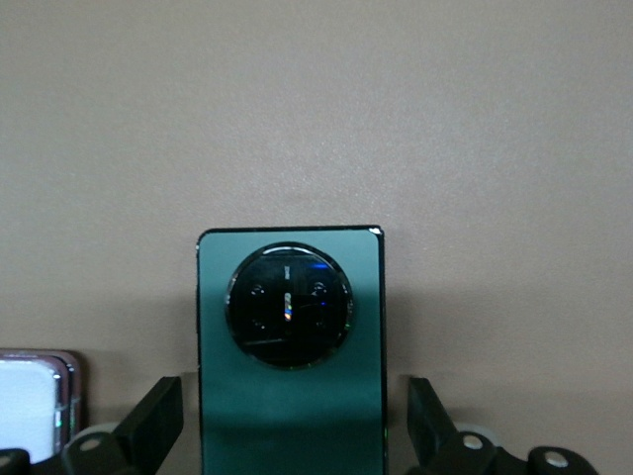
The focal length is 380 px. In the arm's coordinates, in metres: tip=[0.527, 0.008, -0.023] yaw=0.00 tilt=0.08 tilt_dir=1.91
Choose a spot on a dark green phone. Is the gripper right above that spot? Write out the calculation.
Dark green phone: at (293, 405)
Where the gripper would land: (295, 386)
Gap right in the picture ≈ 0.002 m
Gap up in the picture ≈ 0.005 m (measured in the arm's xy plane; from this camera angle, the point appears below the landing spot)
Picture right, in the arm's axes = (cos(yaw), sin(yaw)) = (cos(0.00), sin(0.00)) = (1.000, 0.000)
Picture up, in the arm's axes = (-sin(yaw), cos(yaw)) = (0.000, 1.000)
Move = gap right * picture right + gap up * picture up = 0.002 * (1.000, 0.000) + 0.005 * (0.000, 1.000) = (0.002, 0.005) m
Target = tip + move = (0.527, 0.008) + (0.002, 0.005) = (0.529, 0.013) m
Length of the move = sqrt(0.002^2 + 0.005^2) = 0.005 m
Lined up (within 0.02 m)? 0.005 < 0.02, so yes
